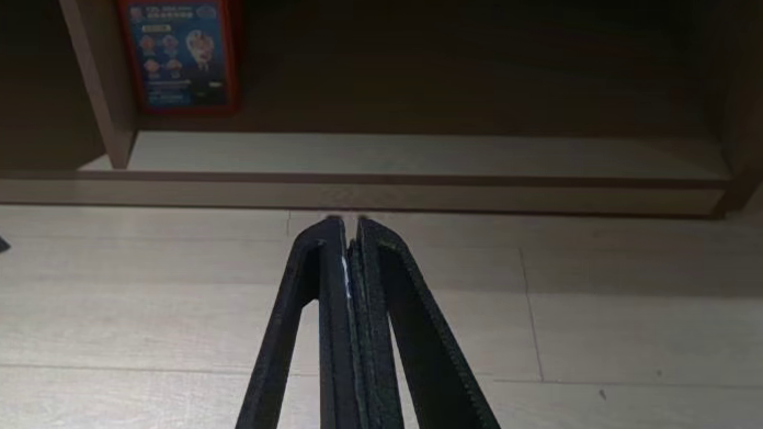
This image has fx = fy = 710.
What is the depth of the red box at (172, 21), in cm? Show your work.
Real size ≈ 14.5 cm
Endpoints: (121, 22), (238, 21)
Size in the image = √((238 − 121)² + (22 − 21)²) = 117 px
Distance from the camera = focal length × real size ÷ size in the image = 710 × 14.5 ÷ 117 = 88.0 cm
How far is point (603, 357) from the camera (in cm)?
84.4
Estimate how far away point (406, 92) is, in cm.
100.2
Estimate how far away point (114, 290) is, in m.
0.914
